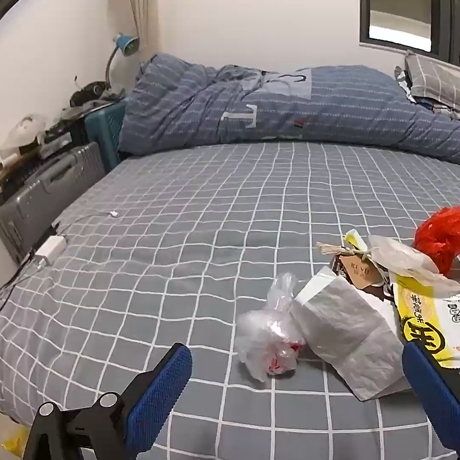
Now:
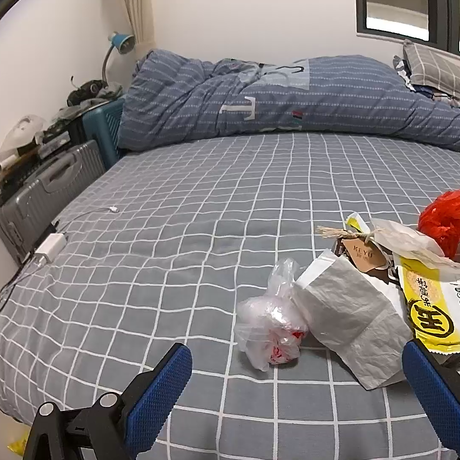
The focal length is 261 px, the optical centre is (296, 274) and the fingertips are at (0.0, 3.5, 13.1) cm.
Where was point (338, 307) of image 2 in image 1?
[335, 323]
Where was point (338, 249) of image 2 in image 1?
[336, 266]
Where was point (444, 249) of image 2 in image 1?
[439, 265]
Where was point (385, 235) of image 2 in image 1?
[382, 254]
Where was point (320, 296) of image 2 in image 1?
[318, 312]
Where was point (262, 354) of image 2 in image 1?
[261, 365]
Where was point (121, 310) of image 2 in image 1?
[122, 317]
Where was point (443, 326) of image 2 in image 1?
[434, 343]
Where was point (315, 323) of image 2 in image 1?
[312, 337]
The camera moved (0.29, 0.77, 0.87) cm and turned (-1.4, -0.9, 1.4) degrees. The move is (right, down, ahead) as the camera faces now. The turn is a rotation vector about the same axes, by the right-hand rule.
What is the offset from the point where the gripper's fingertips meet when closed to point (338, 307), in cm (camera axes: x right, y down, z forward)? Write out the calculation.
Same point in image 1: (335, 323)
Lens distortion: small
Without the rotation = (335, 323) rotated by (1.4, 0.9, -1.4) degrees = (340, 316)
Disparity in y = 316 - 307 = 9 px, too small to triangulate
Depth by eye ~ 18.6 cm
Right of the camera = (x - centre x) * depth / focal length = (338 - 296) * 18.6 / 261 = 3.0 cm
Down from the camera = (y - centre y) * depth / focal length = (307 - 274) * 18.6 / 261 = 2.4 cm
Offset = (right, down, depth) - fingertips = (3.0, 2.4, 18.6) - (0.0, 3.5, 13.1) = (3.0, -1.1, 5.5) cm
Between the fingers? no
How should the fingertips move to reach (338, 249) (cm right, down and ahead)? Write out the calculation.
Same point in image 1: (336, 266)
Lens distortion: small
Without the rotation = (336, 266) rotated by (1.4, 0.9, -1.4) degrees = (340, 259)
Disparity in y = 259 - 249 = 10 px
Pixels from centre = 259 - 274 = -15 px
Depth = (focal length * move down - pixels from centre * move ahead) / disparity = (261 * 0.77 - (-15) * 0.87) / 10 = (200.97 - (-13.05)) / 10 = 214.02 / 10 = 21.4 cm
Right of the camera = (x - centre x) * depth / focal length = (338 - 296) * 21.4 / 261 = 3.4 cm
Down from the camera = (y - centre y) * depth / focal length = (249 - 274) * 21.4 / 261 = -2.0 cm
Offset = (right, down, depth) - fingertips = (3.4, -2.0, 21.4) - (0.0, 3.5, 13.1) = (3.4, -5.5, 8.3) cm
Between the fingers? no
